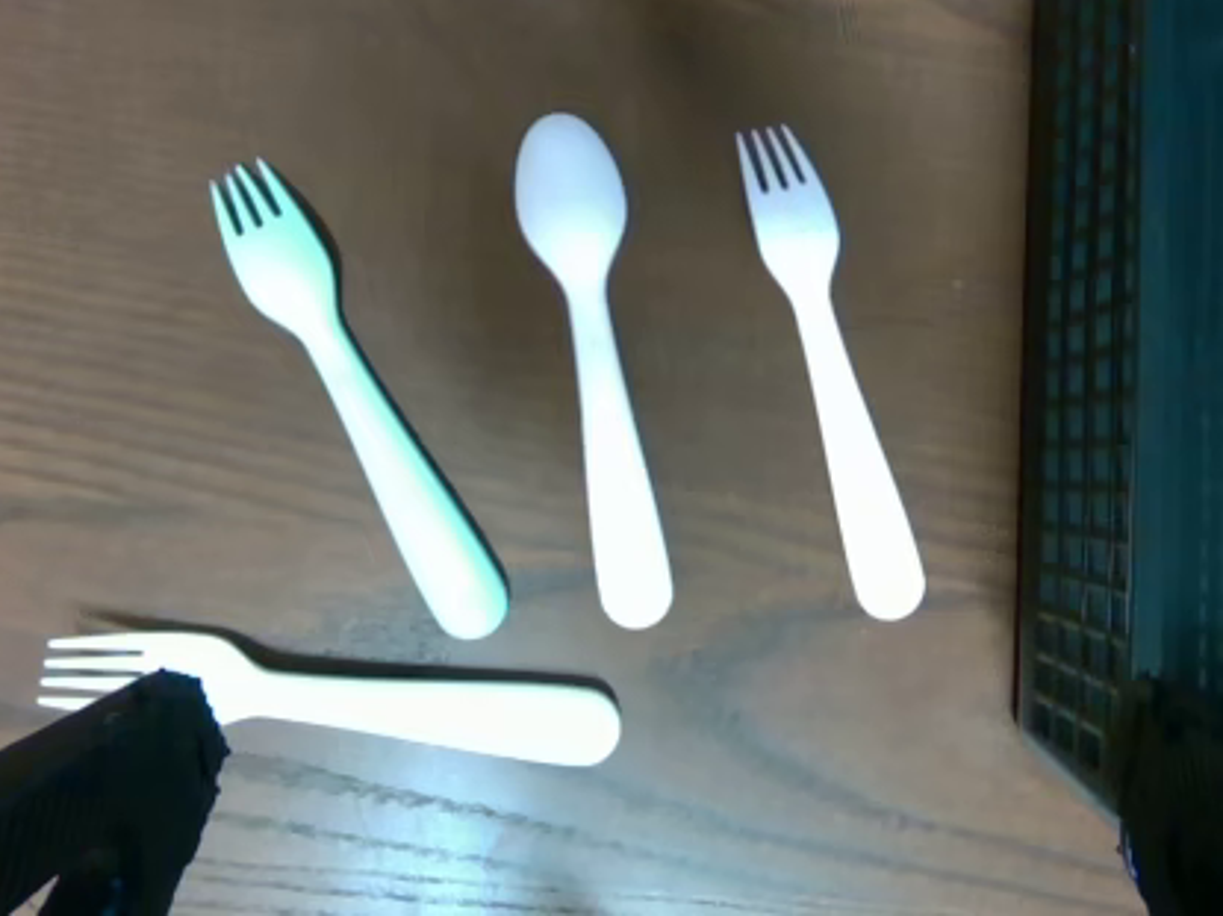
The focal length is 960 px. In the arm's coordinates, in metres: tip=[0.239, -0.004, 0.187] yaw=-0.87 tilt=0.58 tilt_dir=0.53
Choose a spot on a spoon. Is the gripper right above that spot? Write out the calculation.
Spoon: pixel (570, 192)
Where the gripper would land: (576, 571)
Offset right in the image ≈ -0.005 m
Offset up in the image ≈ 0.115 m
Image right, in the arm's axes = (cos(yaw), sin(yaw)) = (cos(-0.87), sin(-0.87)) = (0.645, -0.764)
Image up, in the arm's axes = (-sin(yaw), cos(yaw)) = (0.764, 0.645)
Move = offset right × image right + offset up × image up = -0.005 × (0.645, -0.764) + 0.115 × (0.764, 0.645) = (0.085, 0.078) m
Goal = tip + move = (0.239, -0.004) + (0.085, 0.078) = (0.324, 0.074) m
Distance to move = √(0.085² + 0.078²) = 0.115 m
Lined up (within 0.02 m)? 0.115 ≥ 0.02, so no
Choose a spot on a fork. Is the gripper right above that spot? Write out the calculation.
Fork: pixel (794, 213)
Where the gripper would land: (576, 571)
Offset right in the image ≈ 0.065 m
Offset up in the image ≈ 0.111 m
Image right, in the arm's axes = (cos(yaw), sin(yaw)) = (cos(-0.87), sin(-0.87)) = (0.645, -0.764)
Image up, in the arm's axes = (-sin(yaw), cos(yaw)) = (0.764, 0.645)
Move = offset right × image right + offset up × image up = 0.065 × (0.645, -0.764) + 0.111 × (0.764, 0.645) = (0.127, 0.022) m
Goal = tip + move = (0.239, -0.004) + (0.127, 0.022) = (0.366, 0.018) m
Distance to move = √(0.127² + 0.022²) = 0.129 m
Lined up (within 0.02 m)? 0.129 ≥ 0.02, so no
